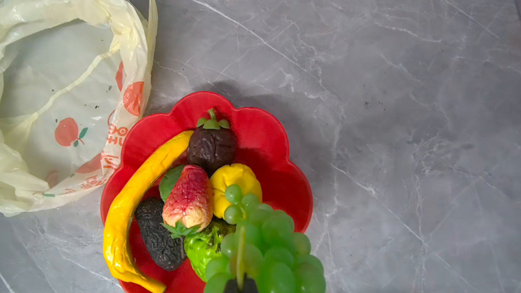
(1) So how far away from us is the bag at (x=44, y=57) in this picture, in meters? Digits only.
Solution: 0.432
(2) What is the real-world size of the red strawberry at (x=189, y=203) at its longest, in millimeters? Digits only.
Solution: 63
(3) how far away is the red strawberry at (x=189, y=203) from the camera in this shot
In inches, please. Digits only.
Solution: 9.5
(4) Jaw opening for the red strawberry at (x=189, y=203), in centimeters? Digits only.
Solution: 4.2
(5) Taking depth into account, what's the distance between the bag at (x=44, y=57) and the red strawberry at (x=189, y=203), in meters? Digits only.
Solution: 0.395
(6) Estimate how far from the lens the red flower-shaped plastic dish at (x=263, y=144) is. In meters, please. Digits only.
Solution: 0.316
